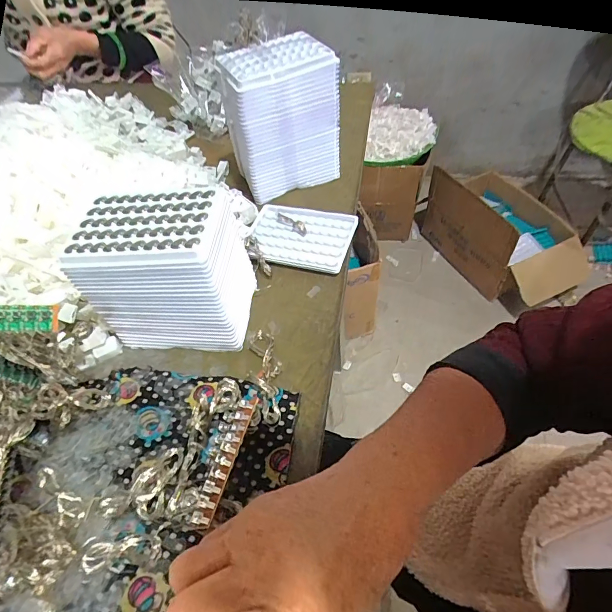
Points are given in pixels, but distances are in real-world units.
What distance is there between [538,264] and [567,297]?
5.86 inches

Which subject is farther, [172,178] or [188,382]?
[172,178]

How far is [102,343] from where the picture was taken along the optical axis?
0.399 meters

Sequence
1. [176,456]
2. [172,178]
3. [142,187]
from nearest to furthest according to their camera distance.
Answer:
[176,456], [142,187], [172,178]

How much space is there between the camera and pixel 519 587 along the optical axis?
1.009ft

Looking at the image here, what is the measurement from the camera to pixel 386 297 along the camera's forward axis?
1287mm

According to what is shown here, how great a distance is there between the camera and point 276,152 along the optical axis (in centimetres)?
50.5

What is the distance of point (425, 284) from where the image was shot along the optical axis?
4.336ft

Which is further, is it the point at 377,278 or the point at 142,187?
the point at 377,278

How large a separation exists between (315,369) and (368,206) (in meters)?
1.094

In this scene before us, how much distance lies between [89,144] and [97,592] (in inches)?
20.26

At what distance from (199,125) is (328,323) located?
0.482 meters

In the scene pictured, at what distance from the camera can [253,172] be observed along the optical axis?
50.9cm

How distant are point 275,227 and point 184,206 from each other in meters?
0.167

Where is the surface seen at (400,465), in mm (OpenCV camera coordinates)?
(55, 93, 225)

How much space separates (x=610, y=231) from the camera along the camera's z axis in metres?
1.190

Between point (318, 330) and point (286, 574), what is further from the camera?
point (318, 330)

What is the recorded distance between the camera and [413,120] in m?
1.327

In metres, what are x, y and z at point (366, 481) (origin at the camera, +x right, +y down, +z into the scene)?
(0.033, 0.097, 0.214)

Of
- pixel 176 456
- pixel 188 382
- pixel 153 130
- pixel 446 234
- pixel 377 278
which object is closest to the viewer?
pixel 176 456

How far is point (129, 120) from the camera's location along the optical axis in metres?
0.674

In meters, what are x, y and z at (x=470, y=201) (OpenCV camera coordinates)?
(0.484, -0.308, 1.141)

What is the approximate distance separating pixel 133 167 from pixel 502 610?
0.587 m
